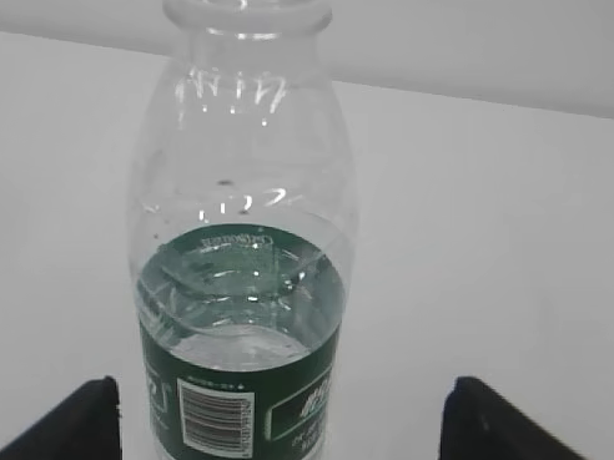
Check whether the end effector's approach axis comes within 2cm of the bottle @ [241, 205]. no
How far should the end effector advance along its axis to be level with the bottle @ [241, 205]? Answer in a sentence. Measured along the approach axis, the fingertips are short of the bottle @ [241, 205] by 0.217m.
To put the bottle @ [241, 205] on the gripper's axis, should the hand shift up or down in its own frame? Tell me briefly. Go down.
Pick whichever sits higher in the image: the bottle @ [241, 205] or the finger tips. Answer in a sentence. The bottle @ [241, 205] is higher in the image.
